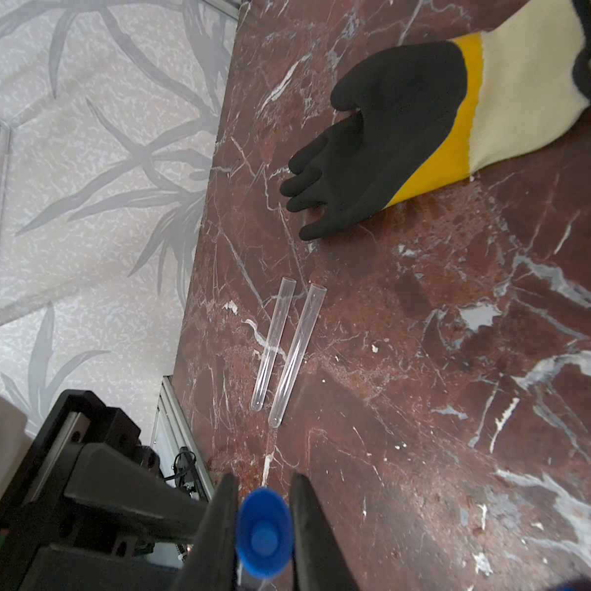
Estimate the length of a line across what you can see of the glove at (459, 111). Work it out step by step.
Physical size: about 8.8 cm
Opposite edges: (430, 42), (482, 167)
Size in pixels = sqrt((482 - 430)^2 + (167 - 42)^2) = 135 px
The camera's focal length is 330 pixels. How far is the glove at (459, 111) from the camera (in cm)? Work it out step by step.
Distance from the camera = focal length * physical size / size in pixels = 330 * 8.8 / 135 = 21.5 cm
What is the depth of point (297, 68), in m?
0.39
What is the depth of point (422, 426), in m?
0.22
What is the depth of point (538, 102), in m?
0.17
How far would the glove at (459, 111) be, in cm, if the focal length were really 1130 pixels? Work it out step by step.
Distance from the camera = focal length * physical size / size in pixels = 1130 * 8.8 / 135 = 73.7 cm
